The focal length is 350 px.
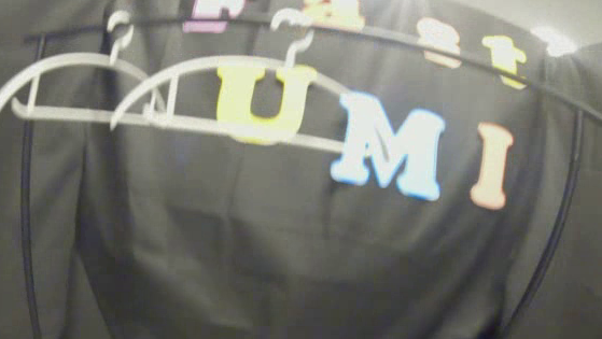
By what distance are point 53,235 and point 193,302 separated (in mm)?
590

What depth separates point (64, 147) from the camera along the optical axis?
1.04m

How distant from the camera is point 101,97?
1149 mm

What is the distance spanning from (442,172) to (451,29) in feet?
2.01

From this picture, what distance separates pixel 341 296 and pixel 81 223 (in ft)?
3.23

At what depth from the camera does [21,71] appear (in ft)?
2.79

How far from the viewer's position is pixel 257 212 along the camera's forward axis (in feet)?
3.25

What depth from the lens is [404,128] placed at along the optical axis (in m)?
1.01

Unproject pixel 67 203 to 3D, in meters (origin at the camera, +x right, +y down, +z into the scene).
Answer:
(-0.843, 0.114, 1.041)

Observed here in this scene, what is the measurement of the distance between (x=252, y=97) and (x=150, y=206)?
0.53 metres

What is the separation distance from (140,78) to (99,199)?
0.54 meters

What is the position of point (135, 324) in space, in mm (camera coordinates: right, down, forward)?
(-575, 625, 1002)

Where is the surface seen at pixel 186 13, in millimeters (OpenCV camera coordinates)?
(-399, -750, 1232)

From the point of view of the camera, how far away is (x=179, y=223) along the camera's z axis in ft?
3.32

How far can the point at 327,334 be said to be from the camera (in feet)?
3.13

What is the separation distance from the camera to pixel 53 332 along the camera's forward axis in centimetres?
88.2

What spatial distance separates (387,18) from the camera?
1113mm

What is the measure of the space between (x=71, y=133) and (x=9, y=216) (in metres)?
0.42
